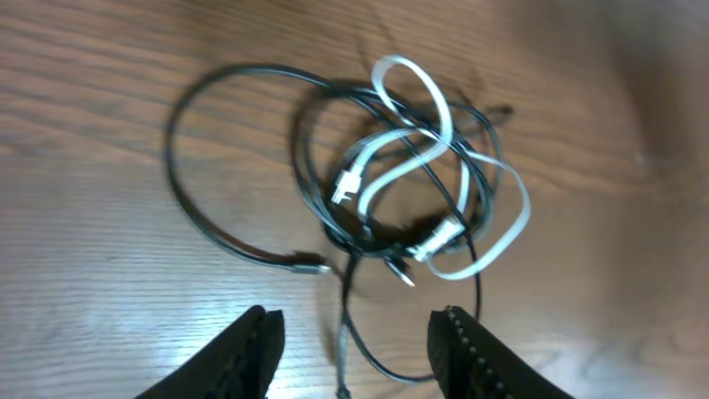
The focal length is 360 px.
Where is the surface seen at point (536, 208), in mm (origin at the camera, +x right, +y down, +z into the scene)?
(180, 9, 360)

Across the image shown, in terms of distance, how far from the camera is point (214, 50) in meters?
0.230

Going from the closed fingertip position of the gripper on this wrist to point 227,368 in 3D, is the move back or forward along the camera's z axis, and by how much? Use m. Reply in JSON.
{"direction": "back", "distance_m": 0.028}

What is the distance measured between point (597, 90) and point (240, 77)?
358mm

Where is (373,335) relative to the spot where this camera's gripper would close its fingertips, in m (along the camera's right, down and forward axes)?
(0.015, 0.081, 0.209)

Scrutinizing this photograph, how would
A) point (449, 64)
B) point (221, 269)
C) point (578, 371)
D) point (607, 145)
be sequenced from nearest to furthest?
1. point (221, 269)
2. point (449, 64)
3. point (607, 145)
4. point (578, 371)

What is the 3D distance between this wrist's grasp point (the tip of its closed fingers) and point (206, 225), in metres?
0.178

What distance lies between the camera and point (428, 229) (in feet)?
1.023

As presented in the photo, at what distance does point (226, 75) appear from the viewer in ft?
0.769

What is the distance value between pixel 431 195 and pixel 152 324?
229 millimetres

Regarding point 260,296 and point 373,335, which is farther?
point 373,335

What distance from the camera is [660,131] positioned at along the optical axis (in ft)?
1.394

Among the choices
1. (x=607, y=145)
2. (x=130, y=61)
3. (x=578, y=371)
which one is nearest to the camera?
(x=130, y=61)

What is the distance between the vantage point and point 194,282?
24.3cm

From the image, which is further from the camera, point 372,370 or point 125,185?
point 372,370

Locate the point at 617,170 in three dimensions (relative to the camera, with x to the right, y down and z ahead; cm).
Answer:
(29.4, -3.4, 40.2)

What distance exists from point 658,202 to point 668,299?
5.64 inches

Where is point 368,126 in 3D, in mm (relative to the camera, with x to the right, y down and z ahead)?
(9, -56, 278)

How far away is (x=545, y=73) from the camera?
13.46 inches

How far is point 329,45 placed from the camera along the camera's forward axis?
258 mm

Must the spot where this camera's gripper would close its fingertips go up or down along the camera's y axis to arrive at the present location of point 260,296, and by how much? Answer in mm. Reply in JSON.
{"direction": "down", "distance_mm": 37}

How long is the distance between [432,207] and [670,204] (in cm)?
36.2

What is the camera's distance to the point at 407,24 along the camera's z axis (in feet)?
0.919

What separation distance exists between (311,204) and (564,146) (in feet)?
0.884

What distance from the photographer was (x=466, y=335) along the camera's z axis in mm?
79

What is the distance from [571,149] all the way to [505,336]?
20.4 cm

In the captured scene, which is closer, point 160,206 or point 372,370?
point 160,206
